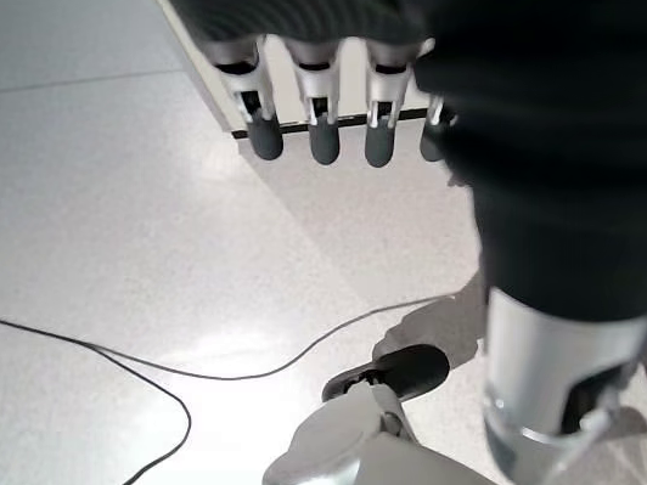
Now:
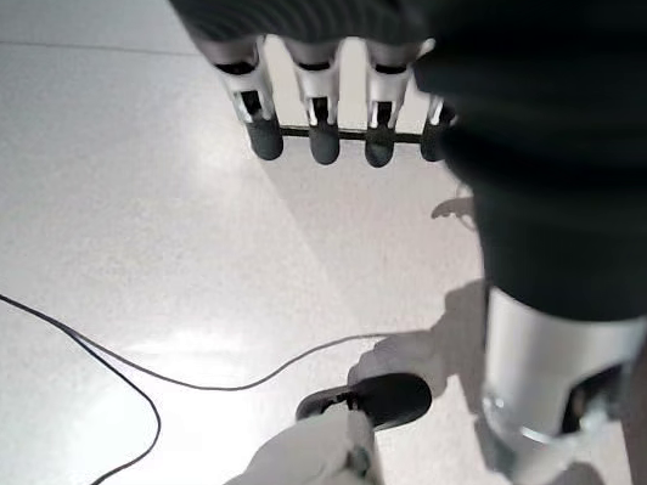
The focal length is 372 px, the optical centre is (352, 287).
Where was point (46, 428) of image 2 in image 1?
[97, 443]
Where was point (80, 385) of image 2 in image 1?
[120, 399]
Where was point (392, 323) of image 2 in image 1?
[401, 300]
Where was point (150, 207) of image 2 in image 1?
[155, 225]
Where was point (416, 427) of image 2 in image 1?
[438, 393]
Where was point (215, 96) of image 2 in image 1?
[199, 109]
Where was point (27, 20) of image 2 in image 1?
[10, 65]
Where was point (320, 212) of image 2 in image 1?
[316, 203]
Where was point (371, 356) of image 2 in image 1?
[386, 334]
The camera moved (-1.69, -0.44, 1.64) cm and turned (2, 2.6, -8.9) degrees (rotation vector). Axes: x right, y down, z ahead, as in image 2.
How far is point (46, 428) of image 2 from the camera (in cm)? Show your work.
Match in image 1: (97, 443)
Lens distortion: too large to triangulate
Depth by eye ≈ 49.2 cm
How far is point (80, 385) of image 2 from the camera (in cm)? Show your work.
Match in image 1: (120, 399)
Lens distortion: small
Without the rotation = (120, 399) rotated by (-2, -2.6, 8.9) degrees = (77, 377)
Disparity in y = 377 − 385 = -8 px, too small to triangulate
Depth by eye ≈ 50.8 cm
